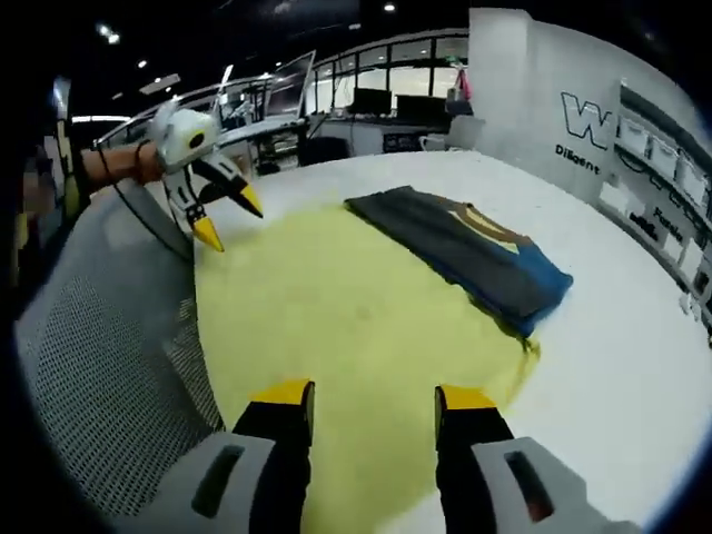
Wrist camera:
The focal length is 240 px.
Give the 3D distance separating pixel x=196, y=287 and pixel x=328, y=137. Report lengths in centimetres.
262.7 cm
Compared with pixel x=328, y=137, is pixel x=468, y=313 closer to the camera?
Yes
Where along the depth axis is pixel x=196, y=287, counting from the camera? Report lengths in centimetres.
22.1 cm
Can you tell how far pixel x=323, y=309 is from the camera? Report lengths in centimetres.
20.3 cm
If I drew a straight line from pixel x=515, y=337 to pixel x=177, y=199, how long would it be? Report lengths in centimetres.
39.3 cm
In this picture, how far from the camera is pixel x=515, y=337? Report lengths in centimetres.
18.3 cm
